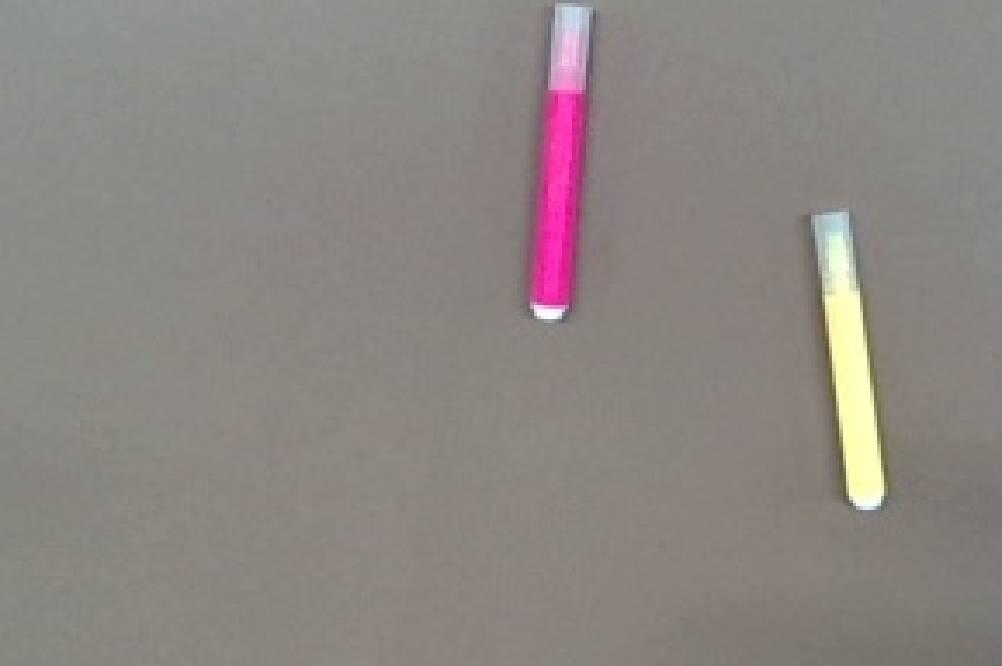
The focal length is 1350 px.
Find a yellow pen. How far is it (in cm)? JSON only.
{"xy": [851, 362], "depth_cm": 58.0}
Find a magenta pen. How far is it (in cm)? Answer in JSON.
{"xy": [559, 157], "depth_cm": 57.0}
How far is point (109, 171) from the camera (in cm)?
59.3
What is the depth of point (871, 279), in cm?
58.2
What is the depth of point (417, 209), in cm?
58.9
